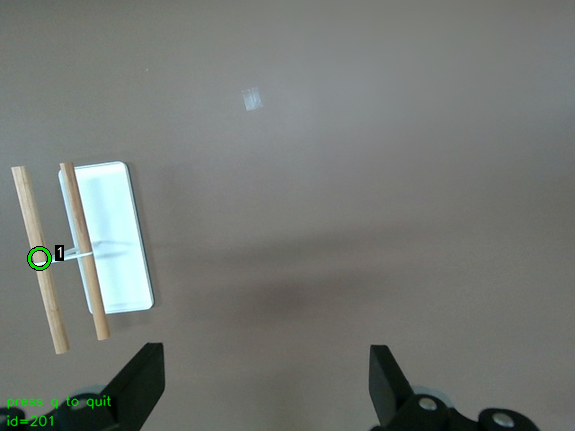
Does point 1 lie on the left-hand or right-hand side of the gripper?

Left.

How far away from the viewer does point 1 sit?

0.422 m.

